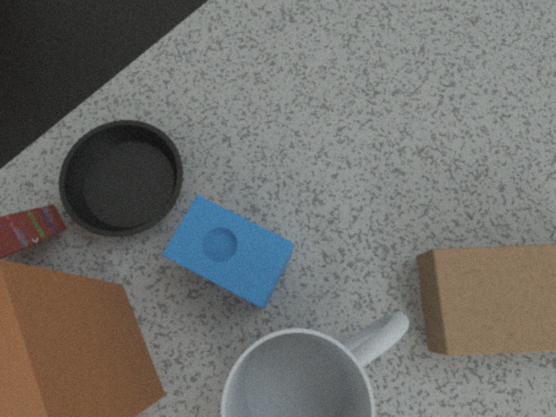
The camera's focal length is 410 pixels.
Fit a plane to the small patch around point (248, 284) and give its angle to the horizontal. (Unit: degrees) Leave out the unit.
0
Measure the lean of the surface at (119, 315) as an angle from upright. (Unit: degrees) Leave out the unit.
0
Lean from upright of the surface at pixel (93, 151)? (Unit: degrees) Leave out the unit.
27
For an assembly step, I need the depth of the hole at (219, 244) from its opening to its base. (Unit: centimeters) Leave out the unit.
0.4
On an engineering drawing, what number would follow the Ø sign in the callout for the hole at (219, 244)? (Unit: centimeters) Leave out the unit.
2.1
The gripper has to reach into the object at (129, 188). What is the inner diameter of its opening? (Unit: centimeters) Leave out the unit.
8.0
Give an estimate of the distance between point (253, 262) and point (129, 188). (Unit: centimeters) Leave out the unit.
12.6
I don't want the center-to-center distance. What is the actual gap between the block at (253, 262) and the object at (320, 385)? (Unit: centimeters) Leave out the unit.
1.5
